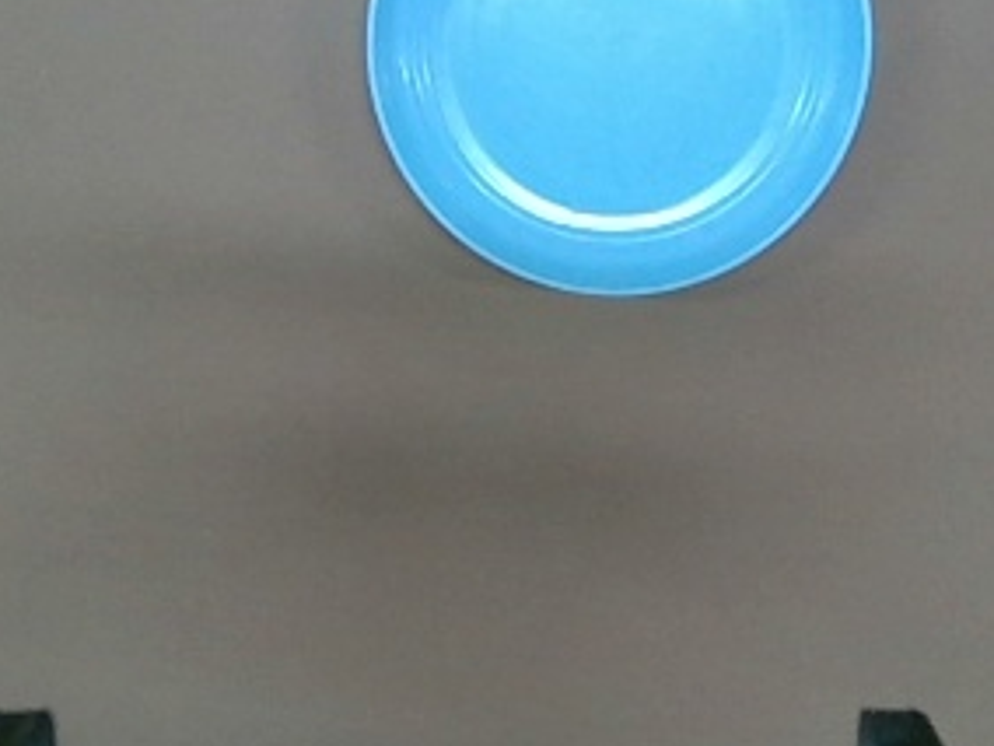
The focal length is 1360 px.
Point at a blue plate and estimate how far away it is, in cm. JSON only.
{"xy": [617, 43], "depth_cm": 54.7}
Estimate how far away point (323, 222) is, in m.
0.563
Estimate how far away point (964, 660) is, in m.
0.598
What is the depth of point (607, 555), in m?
0.588
